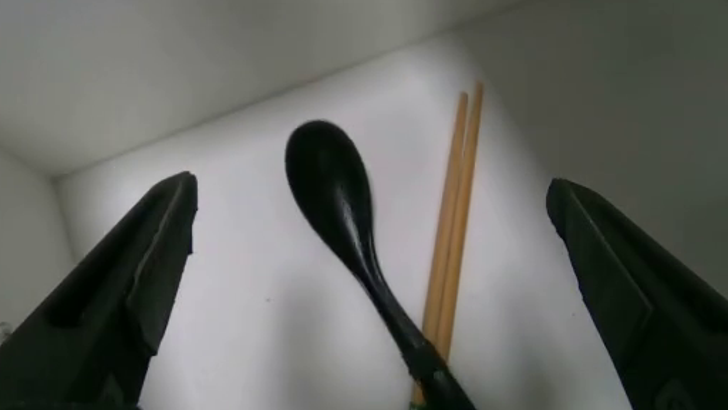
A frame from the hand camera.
depth of the surface at <302, 232> (centimetres)	25.5
the surface at <222, 275>–the surface at <666, 185> distance (centimetres)	23.9
the glossy black spoon range from camera (centimetres)	24.7
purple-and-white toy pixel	not in frame
